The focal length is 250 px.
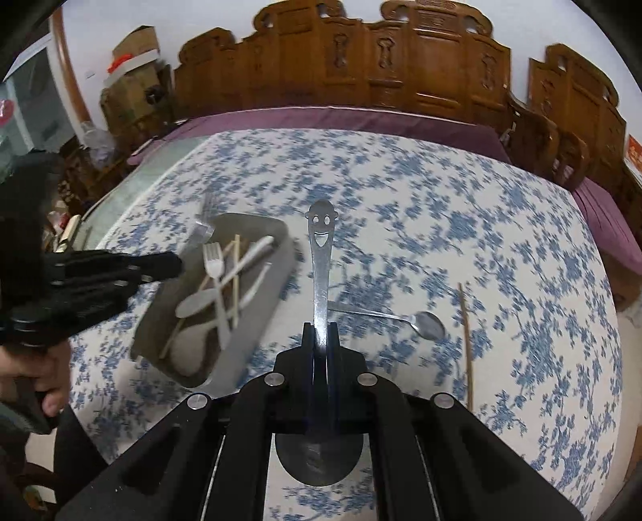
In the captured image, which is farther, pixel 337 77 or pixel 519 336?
pixel 337 77

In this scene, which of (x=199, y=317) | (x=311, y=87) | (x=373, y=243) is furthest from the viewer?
(x=311, y=87)

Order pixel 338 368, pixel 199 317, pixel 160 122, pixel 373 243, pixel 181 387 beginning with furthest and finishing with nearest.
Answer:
pixel 160 122, pixel 373 243, pixel 199 317, pixel 181 387, pixel 338 368

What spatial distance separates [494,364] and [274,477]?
250mm

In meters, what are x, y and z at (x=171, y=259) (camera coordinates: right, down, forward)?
(-0.122, -0.009, 0.177)

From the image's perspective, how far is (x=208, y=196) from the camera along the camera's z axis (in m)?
0.441

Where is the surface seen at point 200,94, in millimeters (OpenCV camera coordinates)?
(-824, -1216, 1234)

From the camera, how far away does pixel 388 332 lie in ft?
0.805

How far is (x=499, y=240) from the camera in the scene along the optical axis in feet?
0.978

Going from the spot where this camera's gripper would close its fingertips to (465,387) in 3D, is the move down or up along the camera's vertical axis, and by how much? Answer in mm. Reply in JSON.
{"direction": "down", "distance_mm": 81}

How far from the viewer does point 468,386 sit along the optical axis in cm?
19.6

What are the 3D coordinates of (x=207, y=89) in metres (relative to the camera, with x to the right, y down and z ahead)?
(-0.755, -1.210, 1.199)

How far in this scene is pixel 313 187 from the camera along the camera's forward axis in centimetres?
40.8

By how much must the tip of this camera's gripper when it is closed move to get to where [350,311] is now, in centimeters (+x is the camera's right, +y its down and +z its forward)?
(3.1, 0.8, 13.1)

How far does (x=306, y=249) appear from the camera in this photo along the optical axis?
0.326 meters

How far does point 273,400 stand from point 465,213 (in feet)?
1.263

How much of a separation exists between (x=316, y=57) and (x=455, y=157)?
993 mm

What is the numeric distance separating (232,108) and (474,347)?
5.460ft

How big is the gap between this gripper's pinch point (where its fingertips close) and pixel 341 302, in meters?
0.146

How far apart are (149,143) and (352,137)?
1441 millimetres

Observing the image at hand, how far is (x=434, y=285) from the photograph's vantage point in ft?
0.887

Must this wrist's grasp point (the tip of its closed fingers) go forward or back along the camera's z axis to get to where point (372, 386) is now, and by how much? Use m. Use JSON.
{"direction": "back", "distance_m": 0.055}

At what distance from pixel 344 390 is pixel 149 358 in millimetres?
256

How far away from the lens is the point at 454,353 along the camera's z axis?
220mm

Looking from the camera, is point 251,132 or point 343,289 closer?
point 343,289

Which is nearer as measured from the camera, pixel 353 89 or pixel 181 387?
pixel 181 387

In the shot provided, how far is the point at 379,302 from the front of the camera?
0.267 meters
